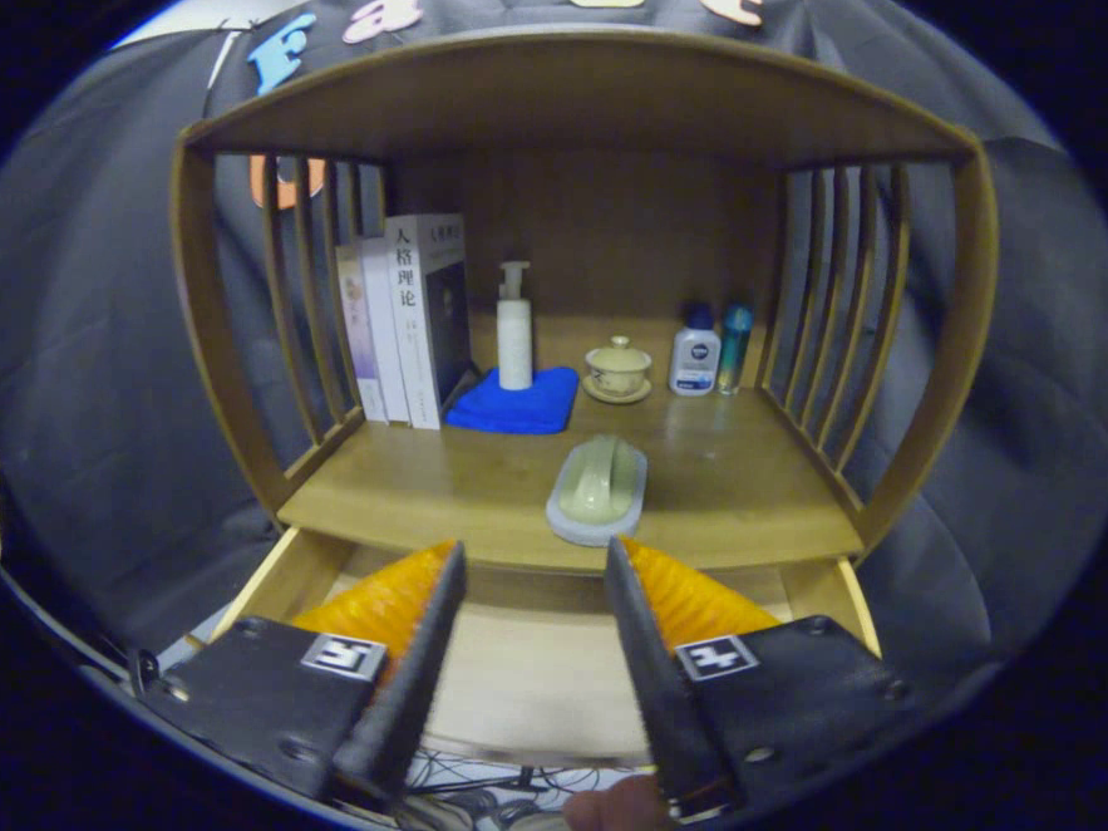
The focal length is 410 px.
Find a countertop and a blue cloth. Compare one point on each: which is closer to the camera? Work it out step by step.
Countertop: at (434, 500), depth ≈ 33.8 cm
Blue cloth: at (520, 404), depth ≈ 47.1 cm
Depths: 33.8 < 47.1
Answer: countertop
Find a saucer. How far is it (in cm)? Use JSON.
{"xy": [607, 398], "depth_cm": 49.9}
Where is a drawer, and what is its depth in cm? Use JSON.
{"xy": [533, 669], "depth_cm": 26.6}
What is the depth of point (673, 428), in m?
0.449
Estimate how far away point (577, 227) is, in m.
0.484
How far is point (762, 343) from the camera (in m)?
0.519
